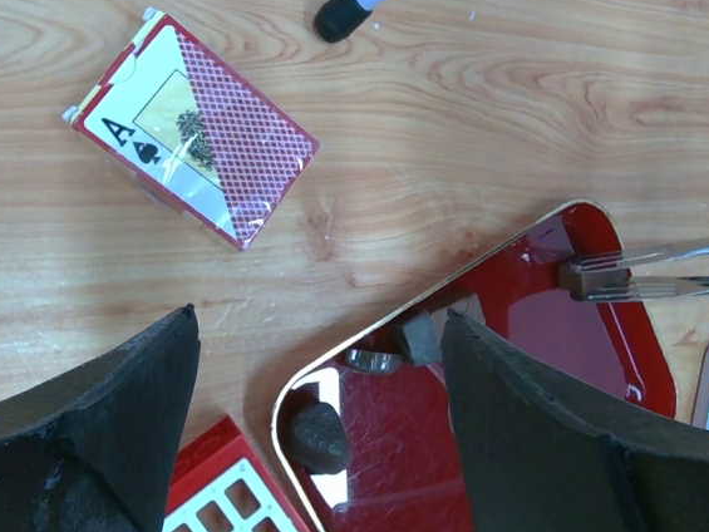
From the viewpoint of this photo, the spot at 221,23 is 26 cm away.
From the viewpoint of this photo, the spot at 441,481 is 30 cm away.
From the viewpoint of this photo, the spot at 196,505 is 22 cm away.
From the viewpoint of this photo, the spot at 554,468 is 8 cm away.
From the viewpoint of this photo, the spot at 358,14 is 26 cm away.
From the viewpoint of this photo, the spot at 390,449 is 29 cm away.
